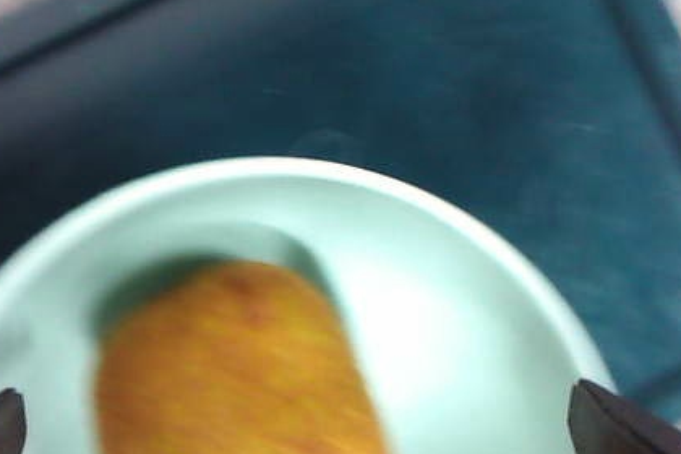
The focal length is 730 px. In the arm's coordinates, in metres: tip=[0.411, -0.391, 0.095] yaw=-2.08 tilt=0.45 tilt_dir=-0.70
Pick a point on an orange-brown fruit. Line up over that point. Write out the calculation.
Orange-brown fruit: pixel (240, 438)
Going straight down, the gripper lands at: (298, 392)
Gap right in the image ≈ -0.011 m
Gap up in the image ≈ -0.007 m
Image right, in the arm's axes = (cos(yaw), sin(yaw)) = (cos(-2.08), sin(-2.08)) = (-0.487, -0.873)
Image up, in the arm's axes = (-sin(yaw), cos(yaw)) = (0.873, -0.487)
Move = gap right · image right + gap up · image up = -0.011 · (-0.487, -0.873) + (-0.007) · (0.873, -0.487) = (-0.001, 0.013) m
New position = tip + move = (0.411, -0.391) + (-0.001, 0.013) = (0.410, -0.378) m
Distance to move = √((-0.001)² + 0.013²) = 0.013 m
Lined up before moving (within 0.02 m)? 0.013 < 0.02, so yes
